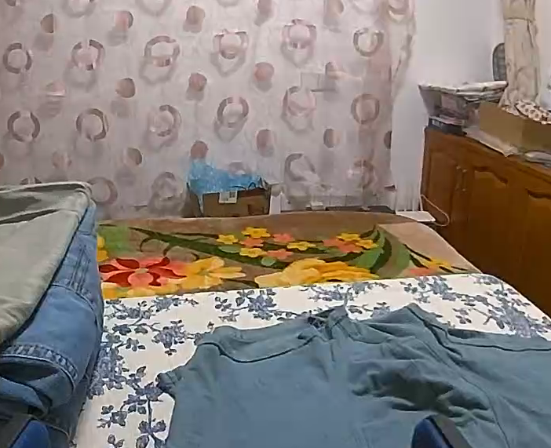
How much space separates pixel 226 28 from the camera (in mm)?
2013

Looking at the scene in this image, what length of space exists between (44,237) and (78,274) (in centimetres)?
4.5

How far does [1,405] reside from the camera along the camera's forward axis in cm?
25.0

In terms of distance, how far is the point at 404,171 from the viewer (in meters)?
2.374

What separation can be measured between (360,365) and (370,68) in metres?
2.007

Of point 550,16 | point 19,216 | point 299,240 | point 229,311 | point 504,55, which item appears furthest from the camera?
point 504,55

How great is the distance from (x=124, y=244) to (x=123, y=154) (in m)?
0.919

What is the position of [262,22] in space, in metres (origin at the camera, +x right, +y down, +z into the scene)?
(-0.041, -0.899, 2.034)

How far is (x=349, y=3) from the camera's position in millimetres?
2075

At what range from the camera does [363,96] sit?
2.211 m

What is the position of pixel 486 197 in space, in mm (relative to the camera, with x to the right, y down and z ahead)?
(883, -133, 1911)

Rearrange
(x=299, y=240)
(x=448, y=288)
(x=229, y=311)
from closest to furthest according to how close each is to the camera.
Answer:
1. (x=229, y=311)
2. (x=448, y=288)
3. (x=299, y=240)

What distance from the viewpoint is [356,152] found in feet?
7.456

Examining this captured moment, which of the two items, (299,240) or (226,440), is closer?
(226,440)

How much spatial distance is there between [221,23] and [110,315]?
1.808 metres

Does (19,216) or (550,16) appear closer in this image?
(19,216)

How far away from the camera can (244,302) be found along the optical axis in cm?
52.0

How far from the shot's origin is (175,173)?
214.0cm

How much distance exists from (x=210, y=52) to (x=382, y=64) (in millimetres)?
792

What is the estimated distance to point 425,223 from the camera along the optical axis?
2.268 metres

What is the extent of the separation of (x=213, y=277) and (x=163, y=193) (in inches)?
43.92

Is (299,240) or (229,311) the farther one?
(299,240)

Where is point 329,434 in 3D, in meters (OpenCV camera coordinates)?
(0.041, 0.151, 0.330)
